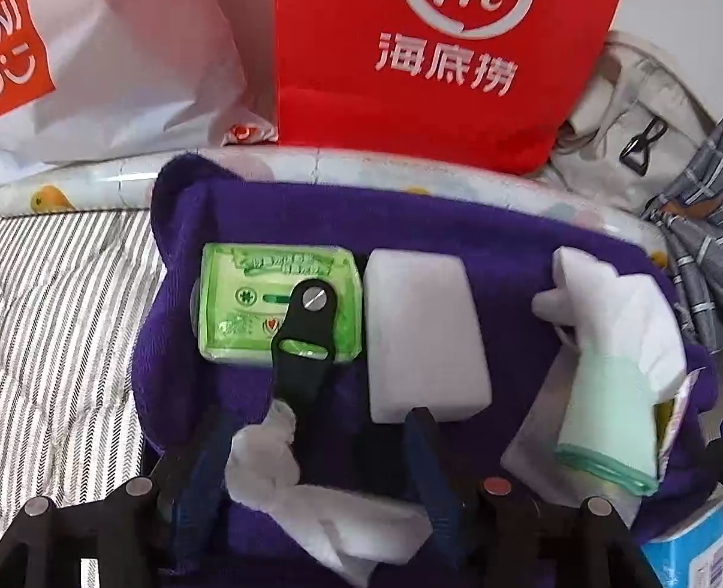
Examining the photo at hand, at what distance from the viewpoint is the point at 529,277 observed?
0.227m

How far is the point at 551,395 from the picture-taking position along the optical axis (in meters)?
0.166

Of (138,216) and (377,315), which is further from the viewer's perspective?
(138,216)

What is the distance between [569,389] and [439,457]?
0.392ft

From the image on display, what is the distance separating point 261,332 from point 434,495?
0.102m

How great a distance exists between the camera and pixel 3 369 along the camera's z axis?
0.141 metres

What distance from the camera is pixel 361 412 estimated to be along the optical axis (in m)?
0.168

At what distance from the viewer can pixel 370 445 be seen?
0.160 metres

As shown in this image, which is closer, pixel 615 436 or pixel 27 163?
pixel 615 436

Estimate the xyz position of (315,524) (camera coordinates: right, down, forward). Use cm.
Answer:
(-1.6, 9.0, 12.4)

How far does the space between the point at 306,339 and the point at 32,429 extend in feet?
0.541

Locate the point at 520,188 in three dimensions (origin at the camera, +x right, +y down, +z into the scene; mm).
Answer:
(110, -73, 230)

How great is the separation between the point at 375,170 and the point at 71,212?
0.723 feet

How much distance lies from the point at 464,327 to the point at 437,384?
0.106 ft

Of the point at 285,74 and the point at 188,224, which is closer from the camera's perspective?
the point at 188,224

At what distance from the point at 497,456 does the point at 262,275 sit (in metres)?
0.148

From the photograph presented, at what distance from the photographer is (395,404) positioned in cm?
14.5

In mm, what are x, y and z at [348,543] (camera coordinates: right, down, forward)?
(-3, 100, 124)

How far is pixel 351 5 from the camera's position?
0.173m

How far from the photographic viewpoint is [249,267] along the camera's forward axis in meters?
0.165

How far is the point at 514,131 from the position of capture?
0.250 m
